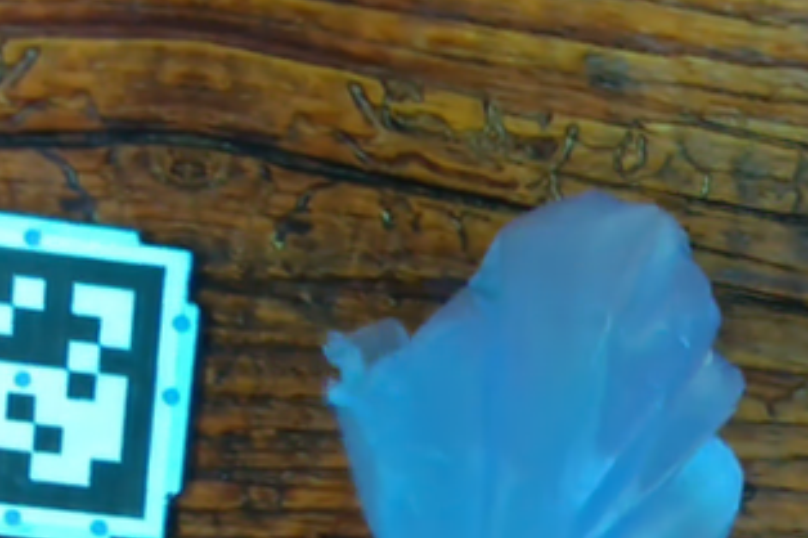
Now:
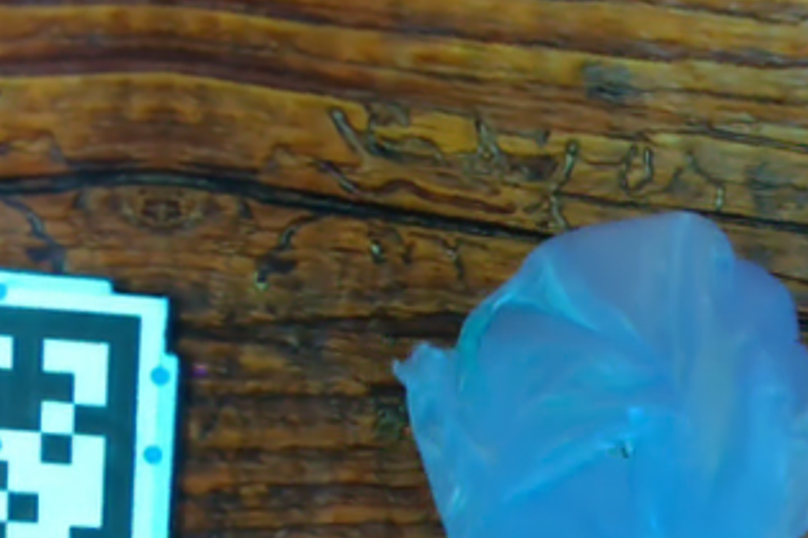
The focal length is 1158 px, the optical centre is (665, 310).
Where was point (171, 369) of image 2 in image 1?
[191, 318]
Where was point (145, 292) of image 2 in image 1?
[170, 244]
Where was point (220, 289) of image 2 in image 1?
[240, 245]
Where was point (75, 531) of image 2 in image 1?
[96, 463]
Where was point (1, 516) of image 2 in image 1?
[27, 446]
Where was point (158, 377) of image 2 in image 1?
[179, 324]
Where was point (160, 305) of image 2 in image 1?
[184, 257]
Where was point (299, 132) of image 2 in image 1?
[320, 103]
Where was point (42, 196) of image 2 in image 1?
[77, 151]
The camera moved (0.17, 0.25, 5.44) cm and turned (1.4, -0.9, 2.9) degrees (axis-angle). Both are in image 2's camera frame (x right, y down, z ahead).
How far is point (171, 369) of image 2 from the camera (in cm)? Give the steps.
Match in image 1: (191, 318)
Lens distortion: small
Corrected for the turn = (191, 318) rotated by (-1.4, 0.9, -2.9) degrees = (213, 370)
Parallax in x = 213 − 171 = 42 px
Pixels from centre = 213 − 665 = -452 px
Depth = (focal length × move right − pixels from centre × move ahead) ÷ parallax = (1158 × 0.17 − (-452) × 5.44) ÷ 42 = (196.86 − (-2458.88)) ÷ 42 = 2655.74 ÷ 42 = 63.2 cm
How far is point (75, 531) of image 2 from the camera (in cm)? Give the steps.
Match in image 1: (96, 463)
Lens distortion: small
Corrected for the turn = (96, 463) rotated by (-1.4, 0.9, -2.9) degrees = (125, 519)
Parallax in x = 125 − 75 = 50 px
Pixels from centre = 125 − 665 = -540 px
Depth = (focal length × move right − pixels from centre × move ahead) ÷ parallax = (1158 × 0.17 − (-540) × 5.44) ÷ 50 = (196.86 − (-2937.6)) ÷ 50 = 3134.46 ÷ 50 = 62.7 cm
